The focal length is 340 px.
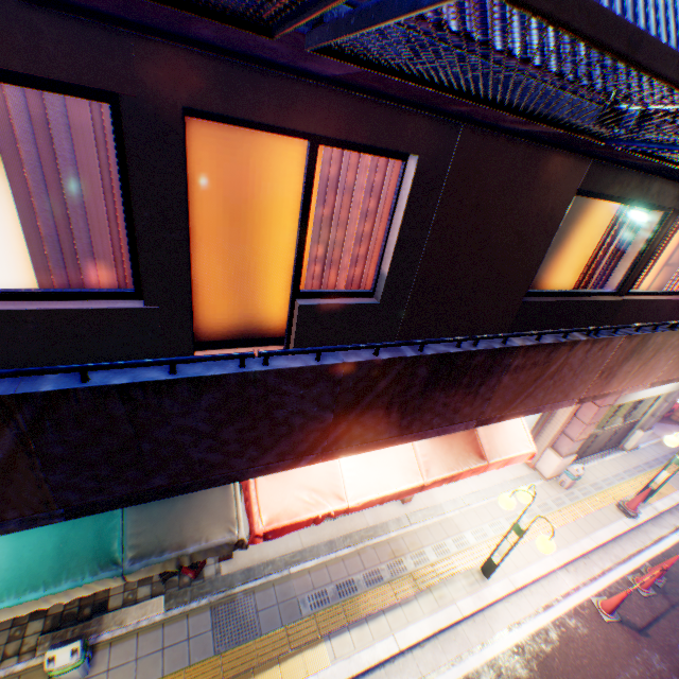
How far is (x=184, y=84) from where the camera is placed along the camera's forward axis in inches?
96.2

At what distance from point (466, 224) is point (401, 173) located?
3.53 feet

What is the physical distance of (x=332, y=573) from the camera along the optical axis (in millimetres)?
6336

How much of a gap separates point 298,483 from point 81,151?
4.20 m

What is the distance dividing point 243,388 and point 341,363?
0.76 metres

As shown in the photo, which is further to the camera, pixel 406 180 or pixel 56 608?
pixel 56 608

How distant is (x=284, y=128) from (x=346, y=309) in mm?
1939

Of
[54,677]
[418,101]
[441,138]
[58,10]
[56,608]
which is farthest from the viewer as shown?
[56,608]

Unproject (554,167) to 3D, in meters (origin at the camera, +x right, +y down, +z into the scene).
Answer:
(2.63, -2.11, 4.15)

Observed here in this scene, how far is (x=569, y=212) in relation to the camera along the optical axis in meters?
5.60

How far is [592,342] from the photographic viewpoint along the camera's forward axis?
412 centimetres

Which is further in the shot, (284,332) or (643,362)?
(643,362)

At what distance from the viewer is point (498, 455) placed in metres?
5.87

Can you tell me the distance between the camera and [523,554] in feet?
24.1

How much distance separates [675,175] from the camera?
465 centimetres

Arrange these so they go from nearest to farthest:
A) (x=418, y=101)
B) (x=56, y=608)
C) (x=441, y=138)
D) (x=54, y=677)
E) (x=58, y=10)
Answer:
(x=58, y=10) < (x=418, y=101) < (x=441, y=138) < (x=54, y=677) < (x=56, y=608)

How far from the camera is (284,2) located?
115 cm

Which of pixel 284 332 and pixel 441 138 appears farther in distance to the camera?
pixel 284 332

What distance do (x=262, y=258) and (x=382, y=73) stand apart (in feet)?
7.85

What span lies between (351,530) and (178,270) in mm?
6351

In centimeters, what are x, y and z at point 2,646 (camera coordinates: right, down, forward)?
(-475, 433, 479)

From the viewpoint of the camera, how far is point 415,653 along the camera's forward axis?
18.7ft

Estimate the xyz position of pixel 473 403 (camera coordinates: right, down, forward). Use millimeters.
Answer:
(1504, 719, 3805)
